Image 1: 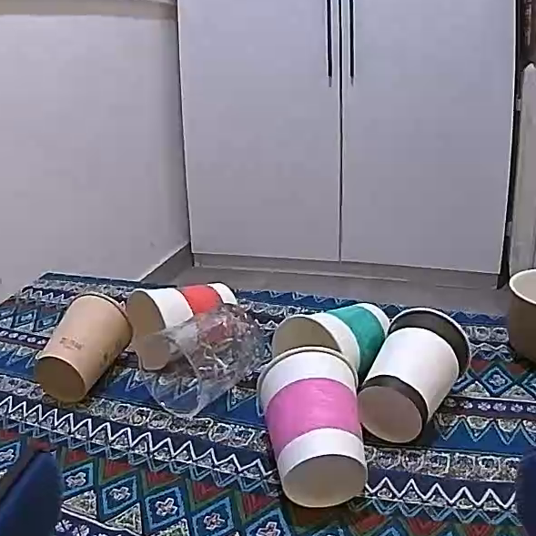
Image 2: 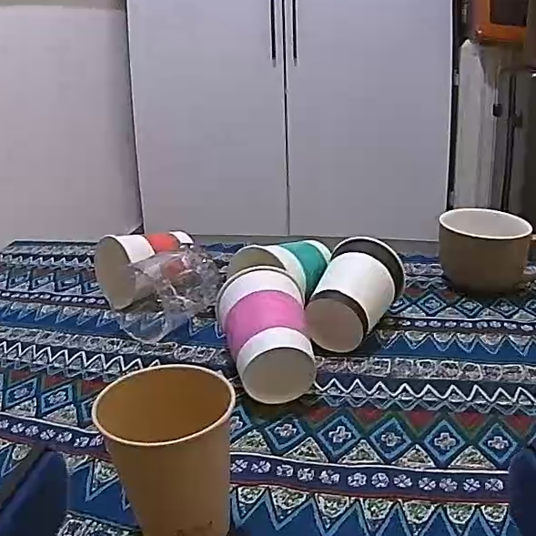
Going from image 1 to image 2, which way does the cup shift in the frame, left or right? left
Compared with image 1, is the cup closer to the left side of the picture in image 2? yes
